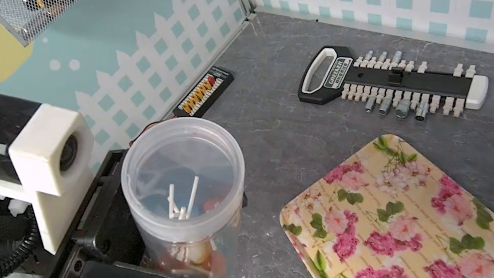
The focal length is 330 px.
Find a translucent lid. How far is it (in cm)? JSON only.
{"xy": [182, 149], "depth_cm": 15.8}
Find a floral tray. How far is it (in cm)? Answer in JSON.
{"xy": [386, 228], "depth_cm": 43.4}
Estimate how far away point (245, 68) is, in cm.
75.6
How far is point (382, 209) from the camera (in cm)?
45.1
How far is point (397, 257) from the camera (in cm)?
41.0
